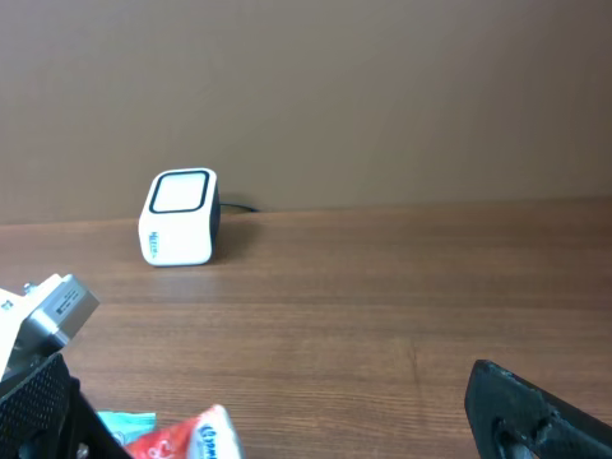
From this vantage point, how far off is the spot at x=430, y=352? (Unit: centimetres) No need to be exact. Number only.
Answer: 36
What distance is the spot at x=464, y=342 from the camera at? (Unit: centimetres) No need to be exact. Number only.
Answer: 37
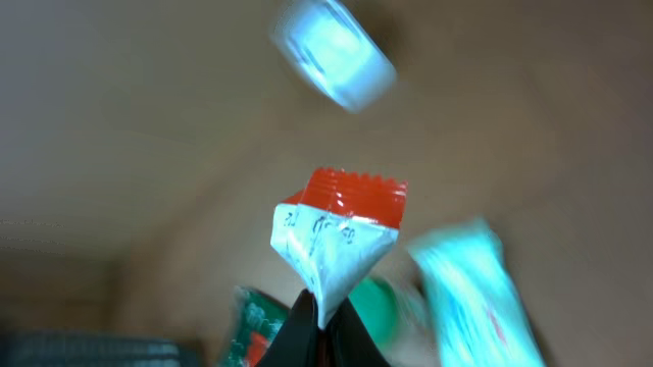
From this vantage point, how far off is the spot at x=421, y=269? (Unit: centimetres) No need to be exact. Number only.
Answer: 34
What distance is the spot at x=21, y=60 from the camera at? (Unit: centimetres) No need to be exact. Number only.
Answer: 46
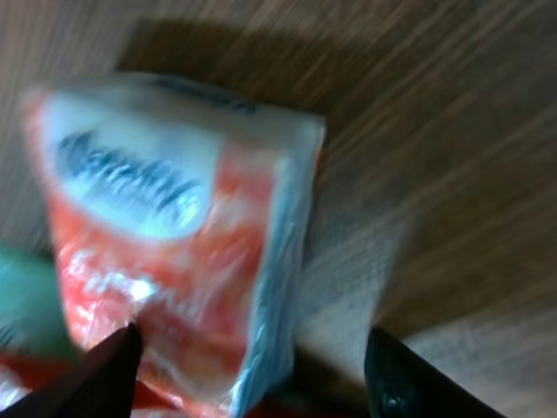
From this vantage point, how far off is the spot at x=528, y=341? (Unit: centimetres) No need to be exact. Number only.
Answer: 9
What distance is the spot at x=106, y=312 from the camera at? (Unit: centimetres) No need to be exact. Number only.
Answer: 9
